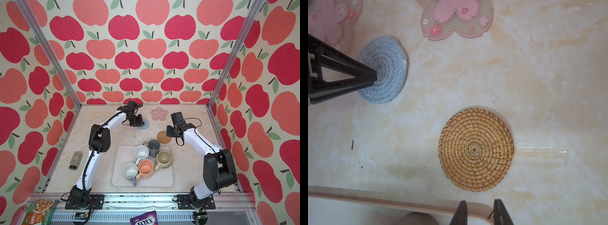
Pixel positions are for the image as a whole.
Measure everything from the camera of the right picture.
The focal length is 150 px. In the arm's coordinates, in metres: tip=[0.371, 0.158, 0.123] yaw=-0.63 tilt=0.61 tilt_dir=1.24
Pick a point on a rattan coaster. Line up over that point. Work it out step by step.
Rattan coaster: at (476, 149)
Where the gripper would land: (494, 174)
Offset right in the image ~ -0.025 m
Offset up in the image ~ 0.031 m
Image right, in the arm's axes = (cos(yaw), sin(yaw)) = (cos(-0.63), sin(-0.63)) = (0.808, -0.589)
Image up, in the arm's axes = (-sin(yaw), cos(yaw)) = (0.589, 0.808)
Move = offset right * image right + offset up * image up = -0.025 * (0.808, -0.589) + 0.031 * (0.589, 0.808) = (-0.002, 0.040) m
Target = tip + move = (0.371, 0.158) + (-0.002, 0.040) = (0.369, 0.198) m
Length of the move = sqrt((-0.002)**2 + 0.040**2) = 0.040 m
Lined up already (within 0.02 m)? 0.040 >= 0.02, so no
